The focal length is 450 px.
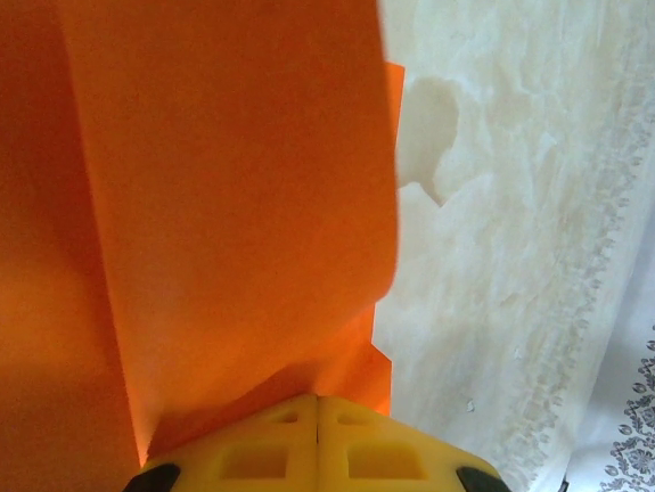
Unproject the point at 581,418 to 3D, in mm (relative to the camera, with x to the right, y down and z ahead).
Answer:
(320, 218, 565)

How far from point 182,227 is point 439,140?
0.235 ft

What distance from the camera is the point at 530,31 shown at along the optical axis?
136mm

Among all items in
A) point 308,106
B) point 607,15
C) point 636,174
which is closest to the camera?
point 308,106

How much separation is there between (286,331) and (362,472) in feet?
0.087

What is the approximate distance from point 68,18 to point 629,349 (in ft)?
2.384

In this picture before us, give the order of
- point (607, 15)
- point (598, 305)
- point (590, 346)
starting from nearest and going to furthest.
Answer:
point (607, 15) < point (598, 305) < point (590, 346)

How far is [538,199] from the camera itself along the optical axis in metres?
0.184

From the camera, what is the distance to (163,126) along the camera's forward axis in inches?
2.15

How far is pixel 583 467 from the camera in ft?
2.037

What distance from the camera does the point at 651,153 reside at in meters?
0.418

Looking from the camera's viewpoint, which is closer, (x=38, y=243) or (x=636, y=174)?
(x=38, y=243)

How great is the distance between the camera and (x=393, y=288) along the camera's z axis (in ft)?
0.363

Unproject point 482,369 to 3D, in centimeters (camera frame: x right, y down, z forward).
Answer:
(6.4, 5.1, 18.5)

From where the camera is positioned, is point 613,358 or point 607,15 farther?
point 613,358

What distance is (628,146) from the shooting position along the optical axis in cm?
31.6

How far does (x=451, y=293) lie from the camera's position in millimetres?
139

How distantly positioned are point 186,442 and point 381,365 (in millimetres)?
53

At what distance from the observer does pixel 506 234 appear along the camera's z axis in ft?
0.536

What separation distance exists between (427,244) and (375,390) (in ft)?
0.130

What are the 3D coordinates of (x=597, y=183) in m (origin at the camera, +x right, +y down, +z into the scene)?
(0.159, -0.036, 0.267)

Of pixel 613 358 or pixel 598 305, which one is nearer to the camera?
pixel 598 305
